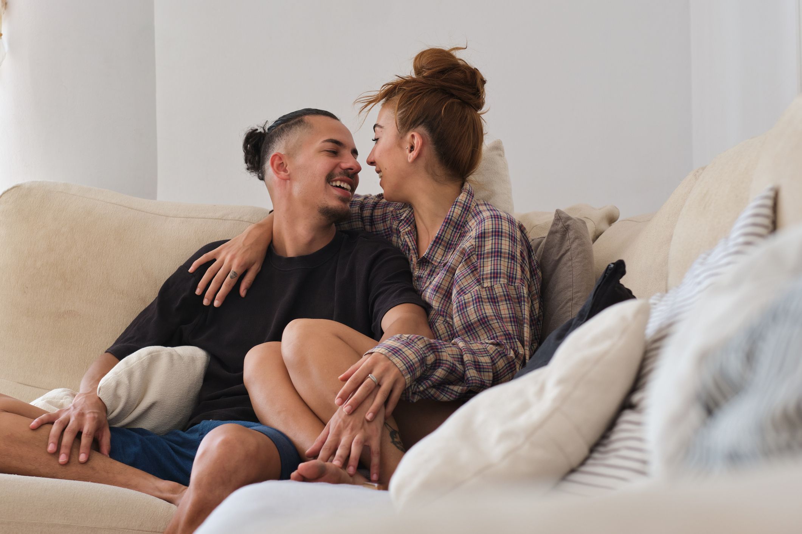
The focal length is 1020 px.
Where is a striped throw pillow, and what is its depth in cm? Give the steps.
Pixel: (665, 315)
Edges: (585, 496), (768, 188)
Span in pixels = √((768 − 585)² + (496 − 188)²) = 358 px
Actual span ≈ 49.0 cm
Depth = focal length × actual span ÷ span in pixels = 1020 × 49.0 ÷ 358 = 139.6 cm
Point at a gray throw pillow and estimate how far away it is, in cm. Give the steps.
Pixel: (564, 269)
Edges: (545, 338), (568, 215)
Span in pixels = √((568 − 545)² + (338 − 215)²) = 125 px
Actual span ≈ 28.3 cm
Depth = focal length × actual span ÷ span in pixels = 1020 × 28.3 ÷ 125 = 230.9 cm
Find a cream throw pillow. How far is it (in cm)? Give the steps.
Pixel: (532, 415)
Edges: (397, 504), (647, 317)
Span in pixels = √((647 − 397)² + (504 − 317)²) = 312 px
Actual span ≈ 41.3 cm
Depth = focal length × actual span ÷ span in pixels = 1020 × 41.3 ÷ 312 = 135.0 cm
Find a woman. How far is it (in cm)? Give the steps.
Pixel: (443, 272)
Edges: (331, 480), (479, 74)
Span in pixels = √((479 − 331)² + (480 − 74)²) = 432 px
Actual span ≈ 96.3 cm
Depth = focal length × actual span ÷ span in pixels = 1020 × 96.3 ÷ 432 = 227.4 cm
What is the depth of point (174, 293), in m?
2.656
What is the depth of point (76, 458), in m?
2.093
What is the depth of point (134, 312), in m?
2.727
